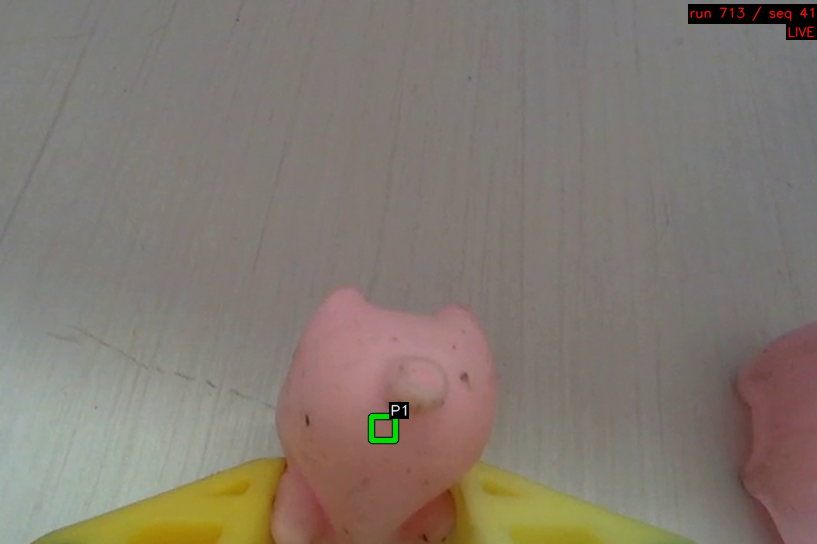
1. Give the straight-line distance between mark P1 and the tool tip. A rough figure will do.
About 34mm straight-line.
